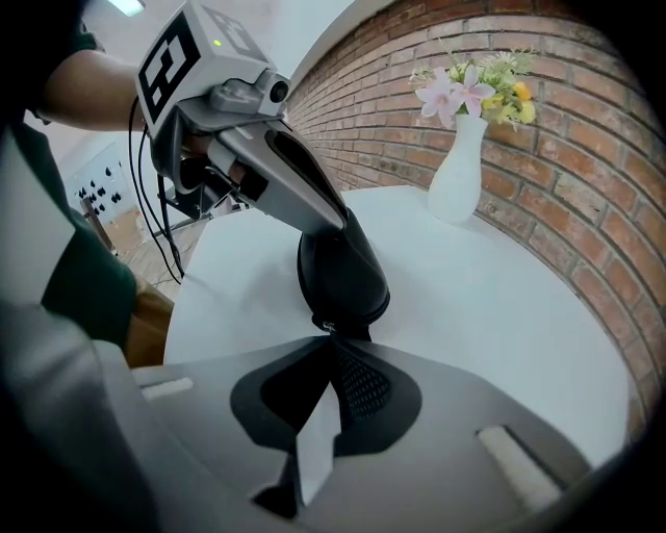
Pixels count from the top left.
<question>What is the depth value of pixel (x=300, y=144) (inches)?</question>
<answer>4.5 inches</answer>
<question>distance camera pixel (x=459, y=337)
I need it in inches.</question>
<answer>4.5 inches</answer>
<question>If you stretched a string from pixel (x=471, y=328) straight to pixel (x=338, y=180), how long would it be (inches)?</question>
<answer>40.6 inches</answer>
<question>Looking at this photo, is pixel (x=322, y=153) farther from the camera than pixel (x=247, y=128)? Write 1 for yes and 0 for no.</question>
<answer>1</answer>
